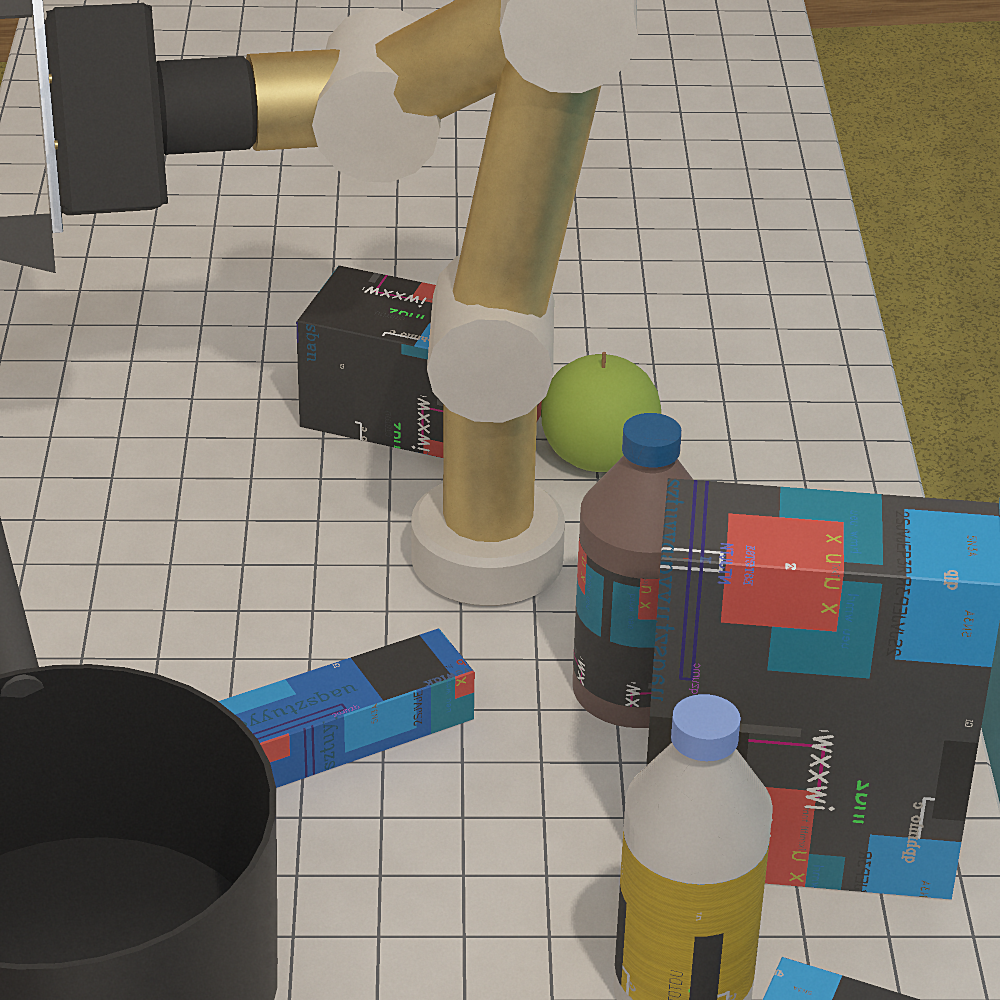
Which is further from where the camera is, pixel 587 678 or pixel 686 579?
pixel 587 678

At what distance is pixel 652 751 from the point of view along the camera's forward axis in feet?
4.231

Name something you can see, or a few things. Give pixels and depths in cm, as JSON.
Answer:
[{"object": "bottle", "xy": [623, 573], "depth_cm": 136.7}]

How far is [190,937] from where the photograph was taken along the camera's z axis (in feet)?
3.783

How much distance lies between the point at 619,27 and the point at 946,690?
14.09 inches

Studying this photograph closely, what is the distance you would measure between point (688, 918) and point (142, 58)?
527mm

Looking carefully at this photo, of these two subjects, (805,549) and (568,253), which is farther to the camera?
(568,253)

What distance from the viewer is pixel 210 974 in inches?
46.36

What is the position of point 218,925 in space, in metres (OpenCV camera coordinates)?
(-0.124, 0.188, 1.166)

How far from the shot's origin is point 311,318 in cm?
160.0

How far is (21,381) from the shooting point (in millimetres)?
1680

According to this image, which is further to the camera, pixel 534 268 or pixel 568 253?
pixel 568 253

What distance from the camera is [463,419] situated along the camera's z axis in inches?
57.24

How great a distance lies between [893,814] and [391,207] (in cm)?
72.0

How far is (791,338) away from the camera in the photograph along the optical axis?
1.736 m

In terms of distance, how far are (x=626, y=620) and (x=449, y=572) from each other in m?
0.148

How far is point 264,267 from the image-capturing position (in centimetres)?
179.4

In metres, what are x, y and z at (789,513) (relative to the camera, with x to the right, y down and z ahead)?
(0.136, 0.006, 1.247)
